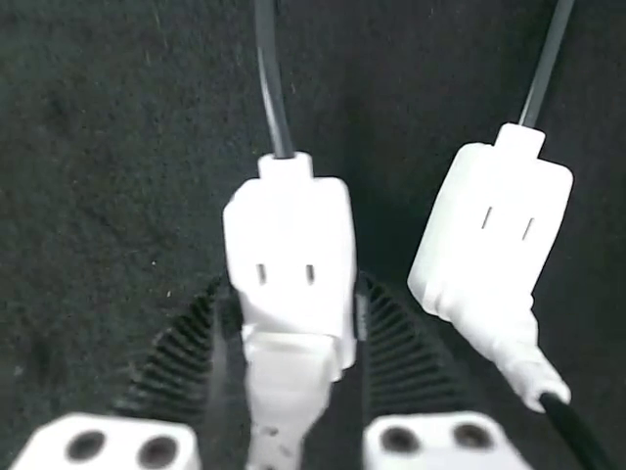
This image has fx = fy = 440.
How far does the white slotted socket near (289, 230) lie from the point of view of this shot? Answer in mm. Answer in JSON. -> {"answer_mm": 110}
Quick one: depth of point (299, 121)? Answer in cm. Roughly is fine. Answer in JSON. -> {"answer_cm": 13}
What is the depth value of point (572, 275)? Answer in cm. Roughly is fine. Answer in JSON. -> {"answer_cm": 15}
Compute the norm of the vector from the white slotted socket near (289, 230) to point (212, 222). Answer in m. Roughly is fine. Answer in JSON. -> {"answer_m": 0.03}
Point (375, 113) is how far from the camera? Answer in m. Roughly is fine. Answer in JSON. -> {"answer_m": 0.13}
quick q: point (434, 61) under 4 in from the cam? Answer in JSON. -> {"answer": false}
